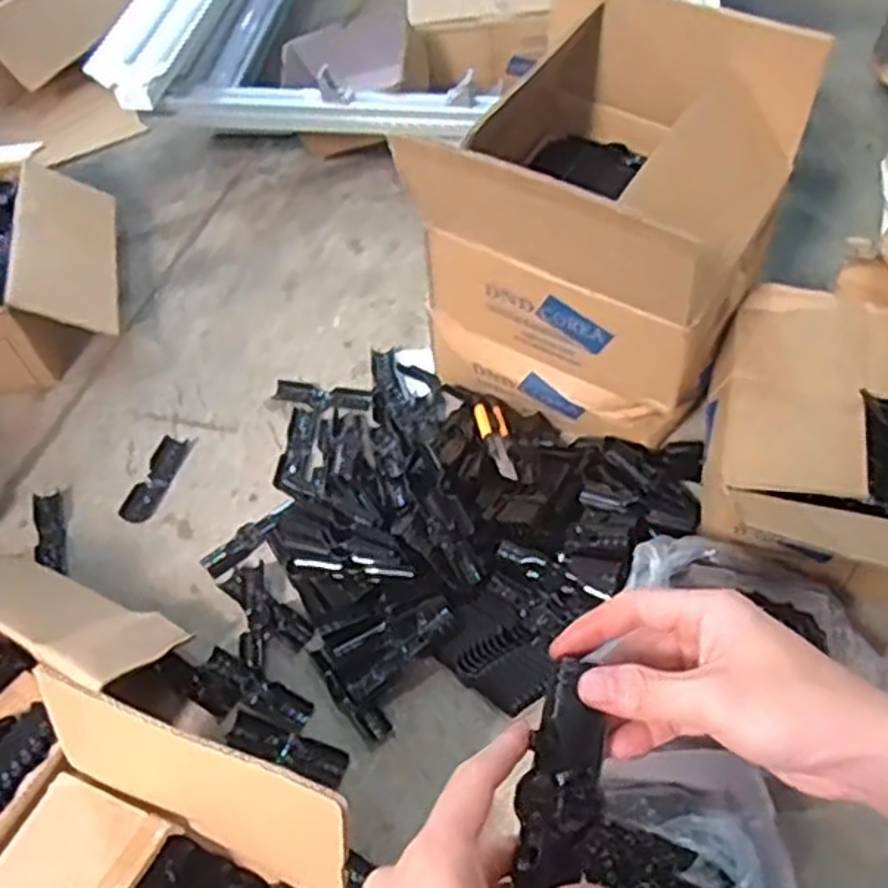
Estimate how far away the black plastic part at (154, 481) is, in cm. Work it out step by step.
Edges: (181, 439), (129, 523)
True size ≈ 12.3 cm
Size in the image = √((181 − 129)² + (523 − 439)²) = 99 px
Focal length ≈ 860 px
Depth = focal length × true size ÷ size in the image = 860 × 12.3 ÷ 99 = 106.8 cm
